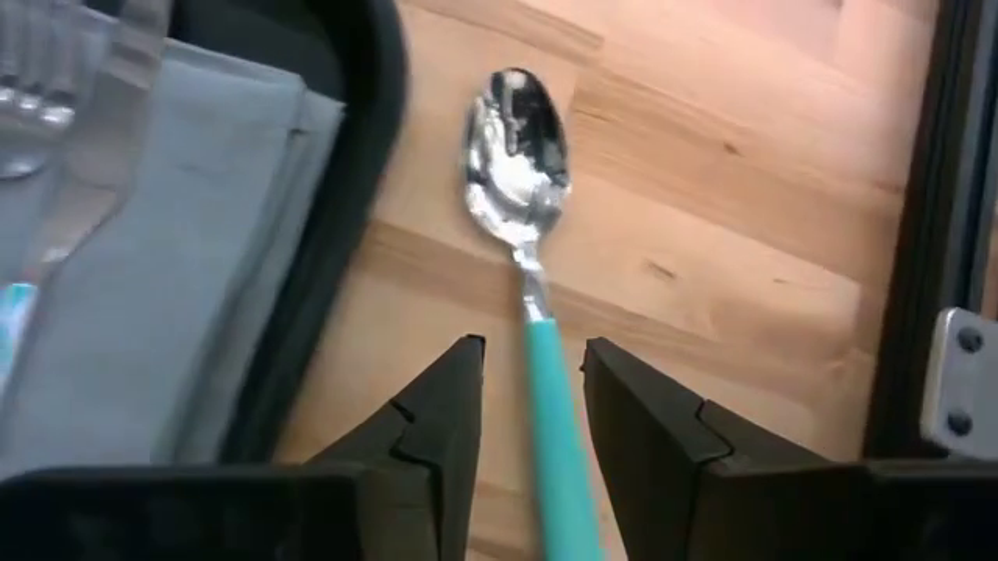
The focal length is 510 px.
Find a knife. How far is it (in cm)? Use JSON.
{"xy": [102, 153], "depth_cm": 16.4}
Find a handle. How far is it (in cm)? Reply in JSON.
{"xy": [569, 521], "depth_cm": 16.2}
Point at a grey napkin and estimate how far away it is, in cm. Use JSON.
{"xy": [136, 298], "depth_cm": 15.9}
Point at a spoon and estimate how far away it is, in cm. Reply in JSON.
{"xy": [518, 186], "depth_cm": 17.8}
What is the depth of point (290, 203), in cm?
16.4
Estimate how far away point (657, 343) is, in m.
0.188
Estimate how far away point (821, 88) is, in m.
0.216
